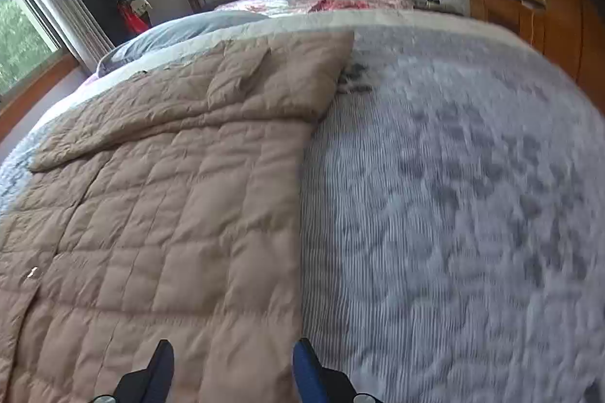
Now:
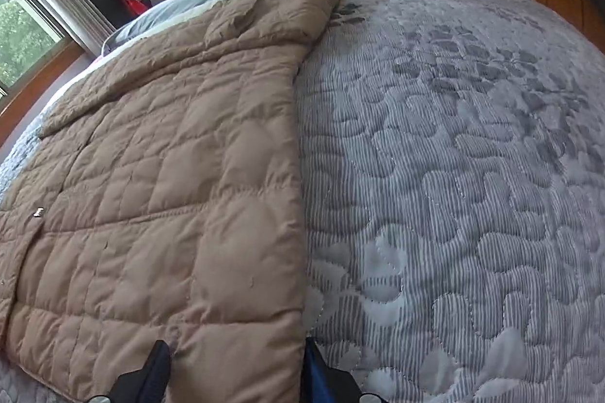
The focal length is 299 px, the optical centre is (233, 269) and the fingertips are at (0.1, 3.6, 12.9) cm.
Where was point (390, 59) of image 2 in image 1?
[396, 151]
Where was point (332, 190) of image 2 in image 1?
[328, 311]
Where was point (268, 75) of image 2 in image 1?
[275, 169]
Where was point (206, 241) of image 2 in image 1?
[212, 365]
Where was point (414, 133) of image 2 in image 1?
[411, 255]
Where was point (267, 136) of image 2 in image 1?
[273, 257]
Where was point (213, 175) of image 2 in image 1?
[217, 290]
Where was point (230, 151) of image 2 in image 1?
[234, 265]
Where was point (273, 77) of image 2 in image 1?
[280, 173]
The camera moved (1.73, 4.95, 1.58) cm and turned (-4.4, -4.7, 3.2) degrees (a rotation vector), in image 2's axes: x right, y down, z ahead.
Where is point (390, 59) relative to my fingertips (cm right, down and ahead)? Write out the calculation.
Same point in image 1: (396, 151)
Lens distortion: too large to triangulate
Depth by eye ≈ 17.4 cm
Right of the camera ≈ 12.9 cm
Down from the camera ≈ -17.4 cm
Offset = (right, down, depth) − fingertips = (12.9, -17.4, 17.4) − (0.1, 3.6, 12.9) = (12.8, -21.0, 4.5) cm
Is that point where the fingertips would close? no
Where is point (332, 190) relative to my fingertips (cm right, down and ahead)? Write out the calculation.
Same point in image 1: (328, 311)
Lens distortion: too large to triangulate
Depth by eye ≈ 14.3 cm
Right of the camera ≈ 5.1 cm
Down from the camera ≈ -4.1 cm
Offset = (right, down, depth) − fingertips = (5.1, -4.1, 14.3) − (0.1, 3.6, 12.9) = (5.0, -7.7, 1.4) cm
Is that point where the fingertips would close? no
